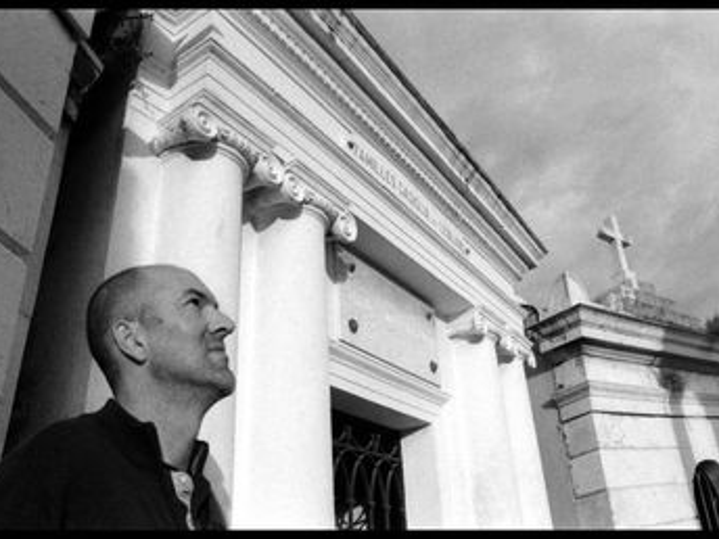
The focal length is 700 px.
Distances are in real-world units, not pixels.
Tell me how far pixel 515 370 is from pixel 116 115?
4.60 m

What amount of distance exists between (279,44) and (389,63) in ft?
4.35

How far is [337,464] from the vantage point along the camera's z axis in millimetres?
5272

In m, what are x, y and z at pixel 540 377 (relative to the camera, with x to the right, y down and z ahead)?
(2.19, 1.30, 8.38)

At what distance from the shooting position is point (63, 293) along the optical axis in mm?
3790

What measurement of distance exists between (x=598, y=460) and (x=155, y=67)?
5.90 m

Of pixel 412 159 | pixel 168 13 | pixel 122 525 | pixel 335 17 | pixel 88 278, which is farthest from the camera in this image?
pixel 412 159

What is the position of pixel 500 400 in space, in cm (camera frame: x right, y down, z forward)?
(130, 120, 639)

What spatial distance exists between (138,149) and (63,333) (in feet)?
3.80

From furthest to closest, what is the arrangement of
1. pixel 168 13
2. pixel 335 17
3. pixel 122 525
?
pixel 335 17 > pixel 168 13 > pixel 122 525

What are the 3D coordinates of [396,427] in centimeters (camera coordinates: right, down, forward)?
(31, 133, 587)

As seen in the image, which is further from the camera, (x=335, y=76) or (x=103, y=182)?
(x=335, y=76)

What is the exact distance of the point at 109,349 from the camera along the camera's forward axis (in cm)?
199

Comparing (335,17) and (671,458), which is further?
(671,458)

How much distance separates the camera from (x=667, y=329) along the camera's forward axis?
29.8 feet

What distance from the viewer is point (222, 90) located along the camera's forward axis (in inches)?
169

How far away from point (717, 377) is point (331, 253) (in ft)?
23.1

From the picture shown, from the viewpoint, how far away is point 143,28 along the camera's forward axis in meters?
4.26

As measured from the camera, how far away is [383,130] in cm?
598

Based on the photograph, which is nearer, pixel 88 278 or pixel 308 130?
pixel 88 278

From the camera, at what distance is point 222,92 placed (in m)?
4.29

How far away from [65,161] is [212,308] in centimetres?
259

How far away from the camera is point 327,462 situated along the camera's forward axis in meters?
3.99
